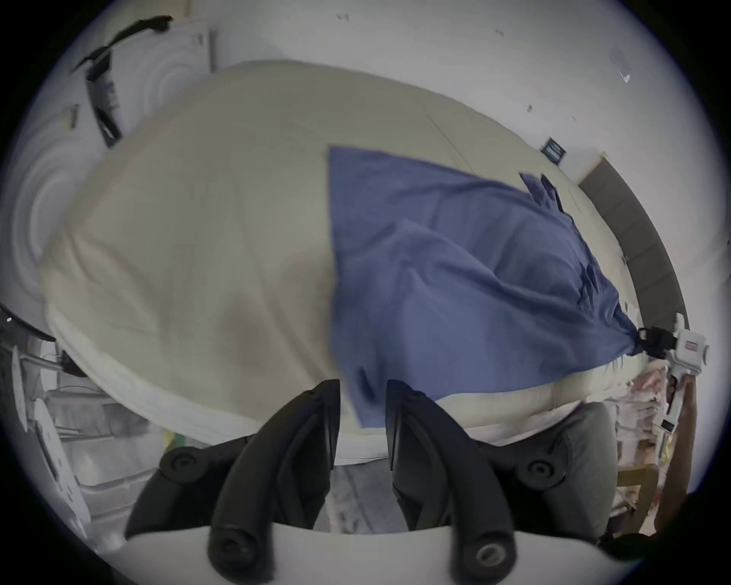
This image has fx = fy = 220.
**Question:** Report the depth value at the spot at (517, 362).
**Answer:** The spot at (517, 362) lies at roughly 19.9cm from the camera.

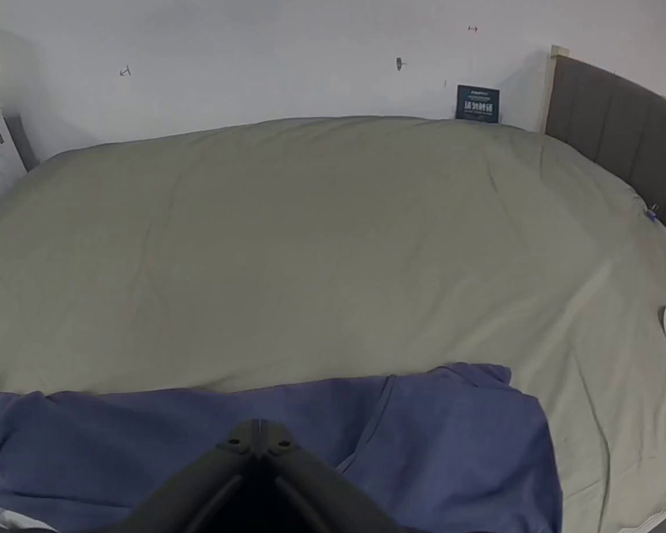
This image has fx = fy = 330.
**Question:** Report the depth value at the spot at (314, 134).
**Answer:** The spot at (314, 134) lies at roughly 87.0cm from the camera.

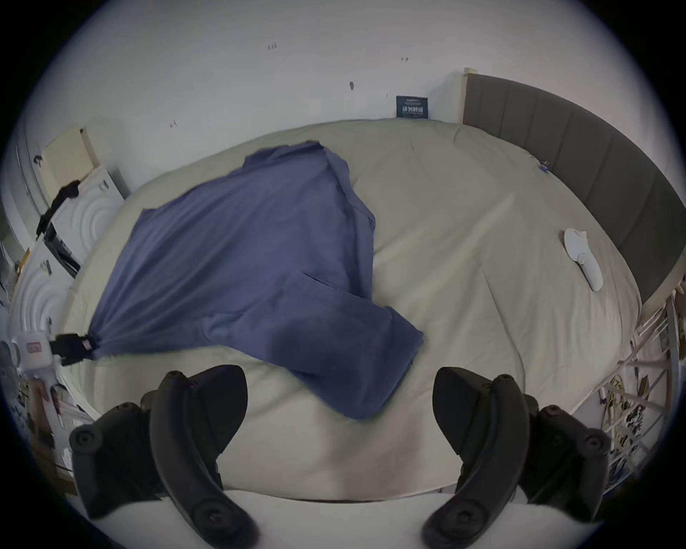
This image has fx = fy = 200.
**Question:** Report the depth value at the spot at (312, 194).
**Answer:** The spot at (312, 194) lies at roughly 33.0cm from the camera.

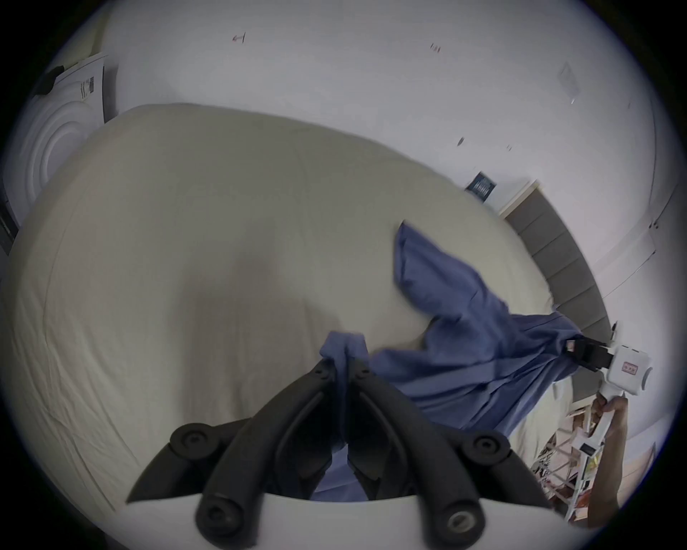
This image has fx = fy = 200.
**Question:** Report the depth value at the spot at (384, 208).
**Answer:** The spot at (384, 208) lies at roughly 40.3cm from the camera.

